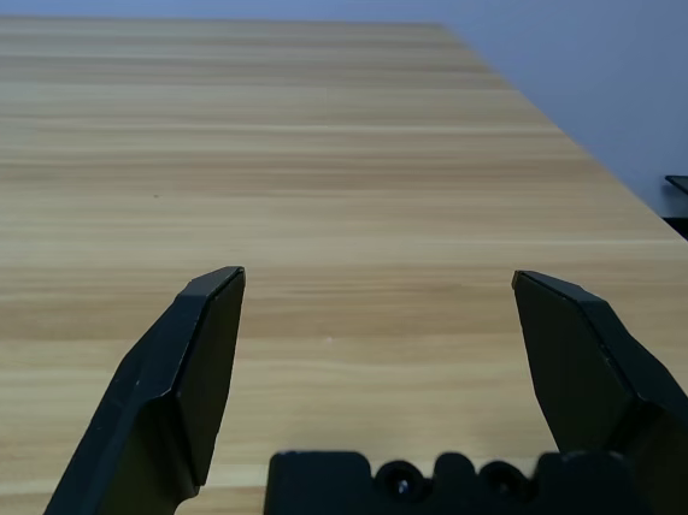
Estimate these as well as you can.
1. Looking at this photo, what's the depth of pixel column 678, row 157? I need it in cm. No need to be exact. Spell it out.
Ninety-eight centimetres.
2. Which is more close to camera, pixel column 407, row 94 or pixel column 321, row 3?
Pixel column 407, row 94.
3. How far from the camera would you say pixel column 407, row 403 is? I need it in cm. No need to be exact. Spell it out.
Twenty-two centimetres.
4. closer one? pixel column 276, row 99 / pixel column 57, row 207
Pixel column 57, row 207.
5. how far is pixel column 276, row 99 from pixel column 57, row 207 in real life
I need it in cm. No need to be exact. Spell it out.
Twenty-eight centimetres.
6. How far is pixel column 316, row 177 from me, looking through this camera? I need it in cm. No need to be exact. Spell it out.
Forty-two centimetres.
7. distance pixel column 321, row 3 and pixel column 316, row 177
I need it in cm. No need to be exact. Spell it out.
Fifty centimetres.
